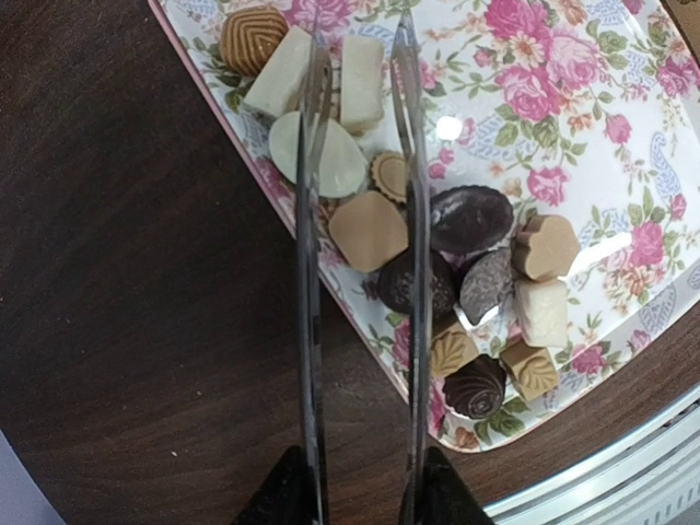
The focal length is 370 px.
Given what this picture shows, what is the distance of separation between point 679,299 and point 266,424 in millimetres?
222

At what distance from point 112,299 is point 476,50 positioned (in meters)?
0.216

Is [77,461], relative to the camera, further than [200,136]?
Yes

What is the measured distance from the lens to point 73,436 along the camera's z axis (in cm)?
18.9

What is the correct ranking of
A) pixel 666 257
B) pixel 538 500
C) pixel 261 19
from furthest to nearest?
pixel 538 500 > pixel 666 257 > pixel 261 19

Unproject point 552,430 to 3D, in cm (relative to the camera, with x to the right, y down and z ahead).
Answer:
(10.4, 8.4, 16.7)

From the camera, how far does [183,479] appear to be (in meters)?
0.185

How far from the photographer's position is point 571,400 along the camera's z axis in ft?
0.466

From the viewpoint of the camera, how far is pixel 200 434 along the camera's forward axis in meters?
0.178

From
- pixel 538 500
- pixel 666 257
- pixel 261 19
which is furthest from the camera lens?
pixel 538 500

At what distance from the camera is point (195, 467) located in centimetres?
18.3

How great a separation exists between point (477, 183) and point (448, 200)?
2.5 cm

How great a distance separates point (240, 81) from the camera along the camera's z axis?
14.0 cm

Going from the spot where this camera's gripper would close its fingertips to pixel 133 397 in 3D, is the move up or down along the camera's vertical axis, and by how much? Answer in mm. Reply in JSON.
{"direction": "down", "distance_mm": 19}

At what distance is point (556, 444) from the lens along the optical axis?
169mm

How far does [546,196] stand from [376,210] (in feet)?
0.242

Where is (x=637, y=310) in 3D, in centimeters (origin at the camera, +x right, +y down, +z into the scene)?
(13.9, 1.9, 14.8)

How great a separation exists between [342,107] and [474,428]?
149mm

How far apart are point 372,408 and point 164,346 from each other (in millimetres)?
110

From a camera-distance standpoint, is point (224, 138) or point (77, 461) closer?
point (224, 138)

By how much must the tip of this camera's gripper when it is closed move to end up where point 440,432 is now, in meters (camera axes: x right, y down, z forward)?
(0.034, 0.017, 0.056)

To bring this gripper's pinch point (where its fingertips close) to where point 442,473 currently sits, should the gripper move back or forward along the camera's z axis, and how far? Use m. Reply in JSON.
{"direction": "back", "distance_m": 0.017}

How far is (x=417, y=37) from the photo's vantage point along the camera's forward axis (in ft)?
0.435

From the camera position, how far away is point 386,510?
18.0 centimetres

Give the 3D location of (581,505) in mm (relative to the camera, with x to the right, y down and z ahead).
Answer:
(143, 150, 175)

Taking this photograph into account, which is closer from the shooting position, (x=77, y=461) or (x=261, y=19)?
(x=261, y=19)

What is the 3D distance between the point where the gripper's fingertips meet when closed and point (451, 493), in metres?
0.032
